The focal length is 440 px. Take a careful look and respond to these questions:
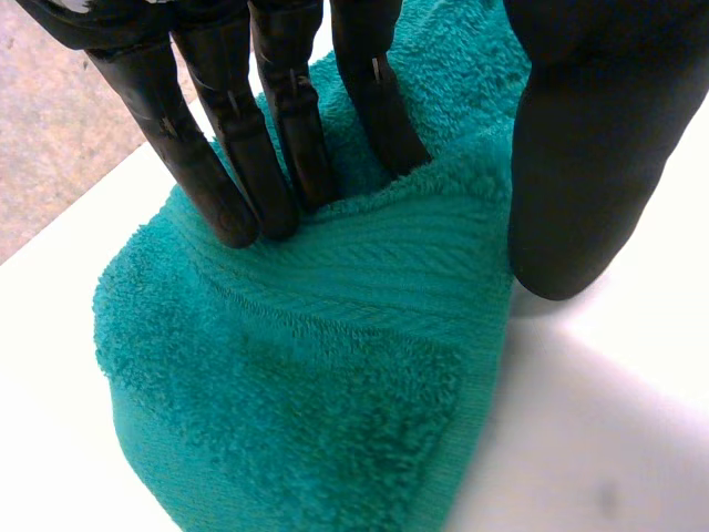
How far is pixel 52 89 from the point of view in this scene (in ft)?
1.583

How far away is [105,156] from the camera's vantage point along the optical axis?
0.531 meters

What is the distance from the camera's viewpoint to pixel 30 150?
0.488m

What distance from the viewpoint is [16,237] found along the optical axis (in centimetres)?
50.5

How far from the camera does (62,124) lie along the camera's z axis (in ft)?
1.630

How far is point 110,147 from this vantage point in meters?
0.531

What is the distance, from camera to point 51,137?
19.51 inches

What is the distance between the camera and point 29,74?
0.467 metres

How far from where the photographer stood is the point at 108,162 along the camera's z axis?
0.534 metres
